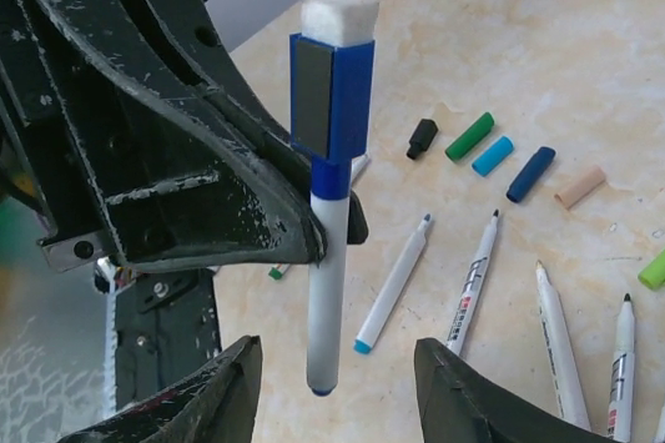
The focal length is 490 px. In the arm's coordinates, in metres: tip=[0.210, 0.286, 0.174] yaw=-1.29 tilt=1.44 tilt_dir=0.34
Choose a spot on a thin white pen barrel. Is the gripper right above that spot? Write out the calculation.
Thin white pen barrel: pixel (325, 292)
Where the gripper would land: (339, 347)
Offset right in the picture ≈ 0.011 m (measured in the arm's xy plane; from this camera angle, the point appears left of the landing spot)
Offset up in the picture ≈ 0.001 m
Picture right, in the arm's axes = (cos(yaw), sin(yaw)) = (cos(-1.29), sin(-1.29)) = (0.277, -0.961)
Picture up, in the arm's axes = (-sin(yaw), cos(yaw)) = (0.961, 0.277)
Move = offset right * picture right + offset up * picture up = 0.011 * (0.277, -0.961) + 0.001 * (0.961, 0.277) = (0.004, -0.010) m
Goal = tip + move = (0.210, 0.286) + (0.004, -0.010) = (0.214, 0.276) m
Length of the move = sqrt(0.004^2 + (-0.010)^2) = 0.011 m
Lined up (within 0.02 m)? 0.011 < 0.02, so yes
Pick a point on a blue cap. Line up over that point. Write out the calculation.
Blue cap: pixel (542, 159)
Where the gripper would land: (339, 347)
Offset right in the picture ≈ 0.077 m
Offset up in the picture ≈ 0.179 m
Picture right, in the arm's axes = (cos(yaw), sin(yaw)) = (cos(-1.29), sin(-1.29)) = (0.277, -0.961)
Picture up, in the arm's axes = (-sin(yaw), cos(yaw)) = (0.961, 0.277)
Move = offset right * picture right + offset up * picture up = 0.077 * (0.277, -0.961) + 0.179 * (0.961, 0.277) = (0.193, -0.024) m
Goal = tip + move = (0.210, 0.286) + (0.193, -0.024) = (0.403, 0.262) m
Length of the move = sqrt(0.193^2 + (-0.024)^2) = 0.194 m
Lined up before moving (within 0.02 m)? 0.194 >= 0.02, so no
